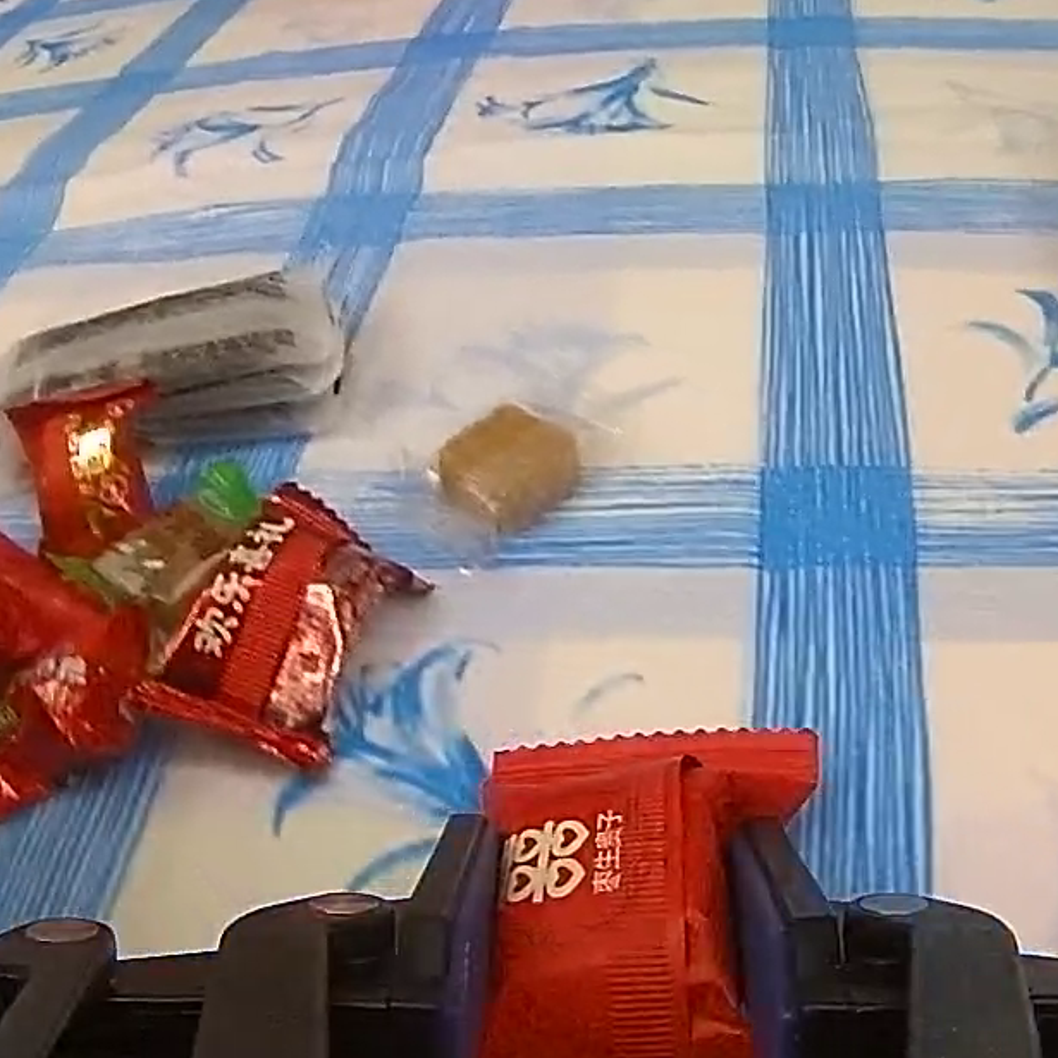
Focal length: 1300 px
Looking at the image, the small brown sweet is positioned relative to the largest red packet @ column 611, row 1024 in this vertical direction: up.
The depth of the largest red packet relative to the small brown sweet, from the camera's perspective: closer.
